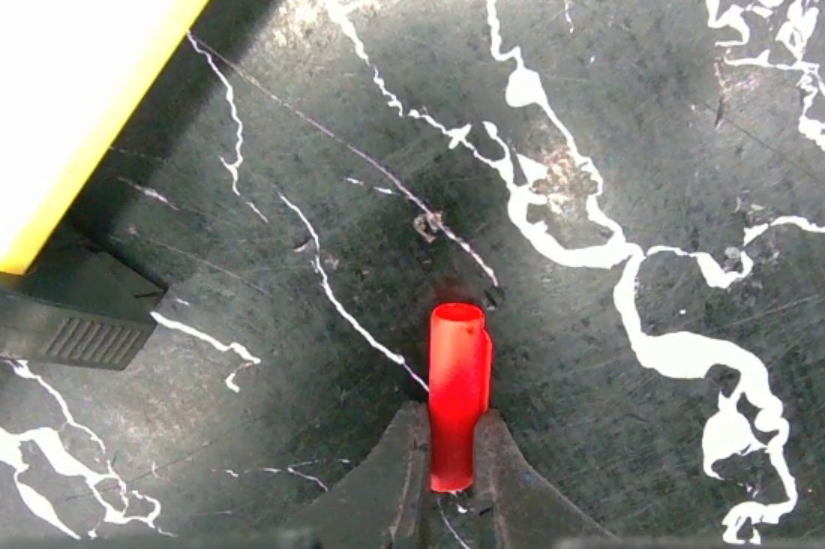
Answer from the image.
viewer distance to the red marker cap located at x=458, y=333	13.1 cm.
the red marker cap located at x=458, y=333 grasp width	1.2 cm.
